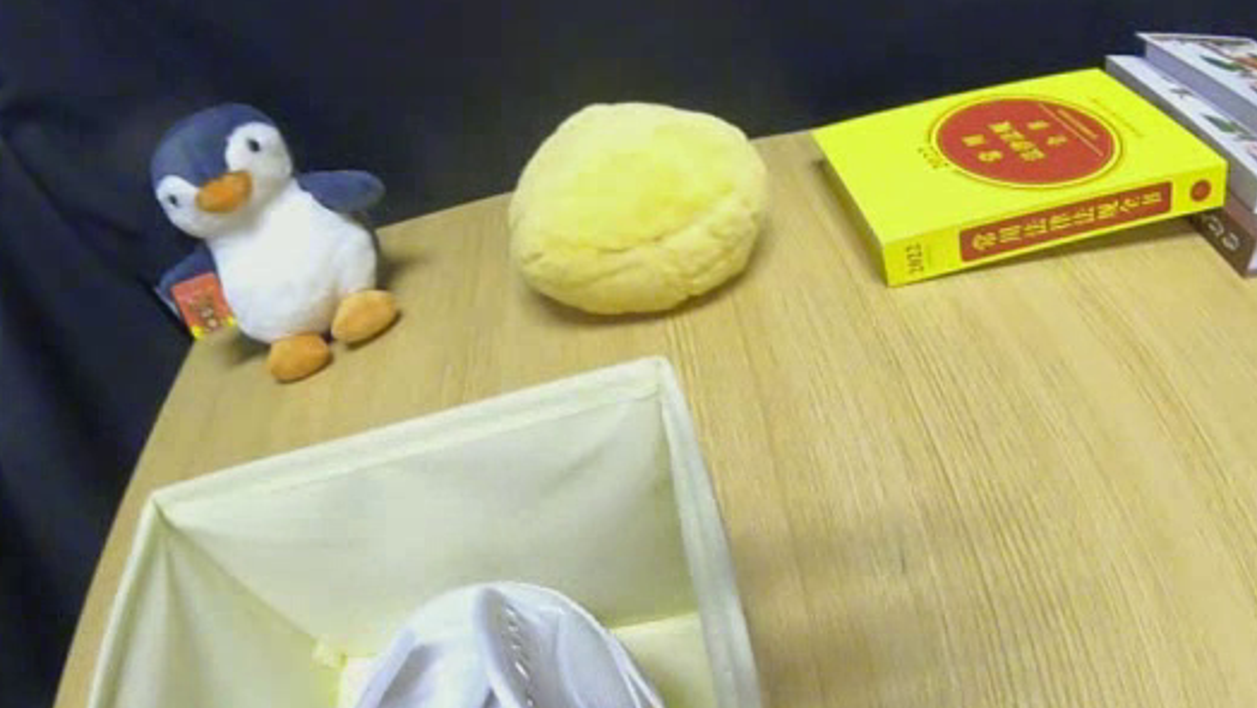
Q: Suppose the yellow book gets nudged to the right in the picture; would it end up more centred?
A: no
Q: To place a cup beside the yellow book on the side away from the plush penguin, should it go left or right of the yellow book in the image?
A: right
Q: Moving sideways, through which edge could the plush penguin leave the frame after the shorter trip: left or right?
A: left
